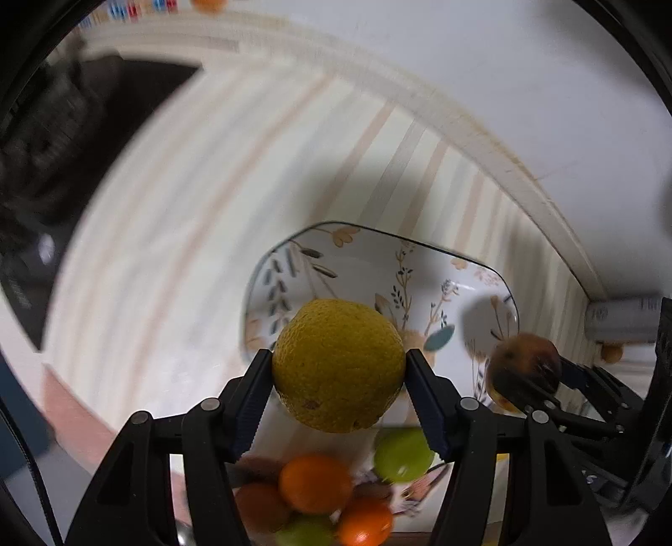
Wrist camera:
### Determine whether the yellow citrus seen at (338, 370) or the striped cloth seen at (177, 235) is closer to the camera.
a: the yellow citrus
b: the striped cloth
a

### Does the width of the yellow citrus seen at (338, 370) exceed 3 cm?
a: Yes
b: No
a

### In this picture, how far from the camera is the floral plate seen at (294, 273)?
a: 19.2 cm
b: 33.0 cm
a

